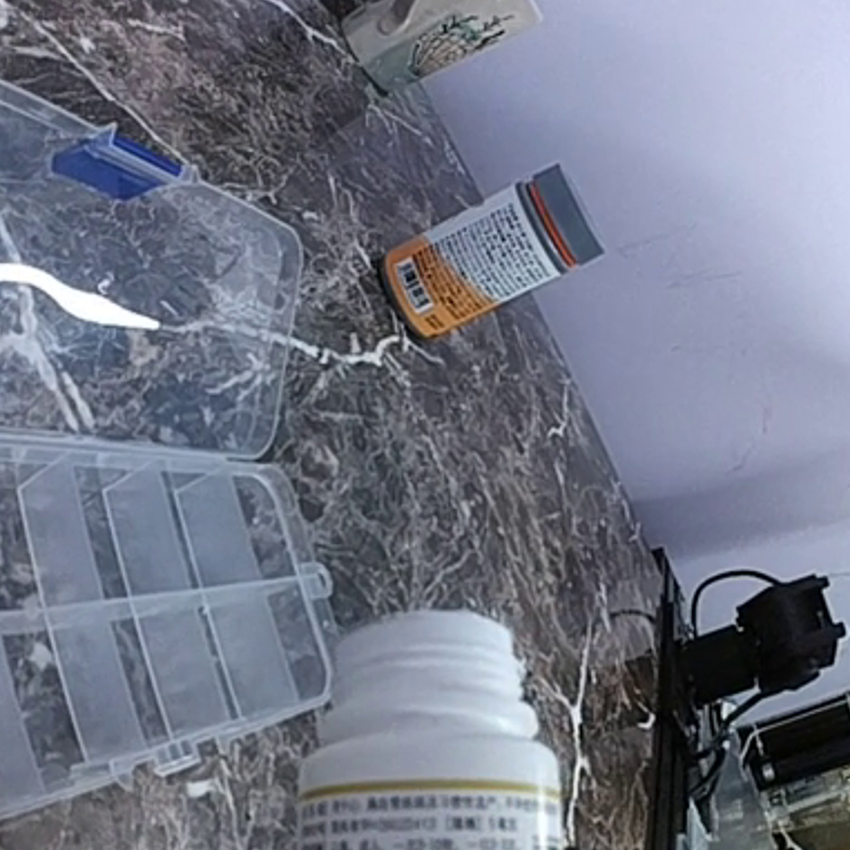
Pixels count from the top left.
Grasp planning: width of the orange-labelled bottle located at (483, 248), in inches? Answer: Around 2.0 inches
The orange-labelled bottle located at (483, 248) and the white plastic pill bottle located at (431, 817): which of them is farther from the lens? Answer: The orange-labelled bottle
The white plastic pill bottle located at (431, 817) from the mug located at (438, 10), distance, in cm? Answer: Around 56.2 centimetres
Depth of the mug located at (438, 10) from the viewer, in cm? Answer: Around 48.8 centimetres
